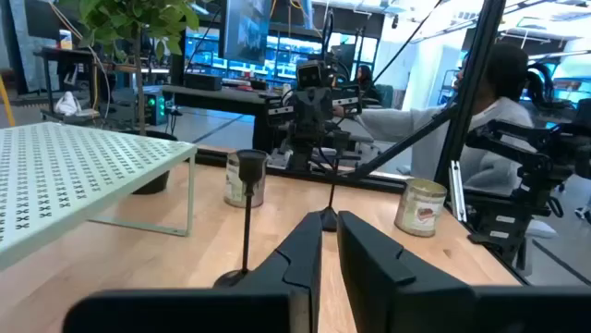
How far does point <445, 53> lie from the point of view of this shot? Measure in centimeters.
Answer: about 425.0 cm
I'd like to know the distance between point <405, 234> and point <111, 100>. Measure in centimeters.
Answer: about 460.2 cm
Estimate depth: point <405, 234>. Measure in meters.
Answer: about 0.549 m
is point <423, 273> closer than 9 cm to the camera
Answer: yes
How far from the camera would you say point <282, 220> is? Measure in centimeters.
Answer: about 53.4 cm
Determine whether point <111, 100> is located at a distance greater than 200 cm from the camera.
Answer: yes
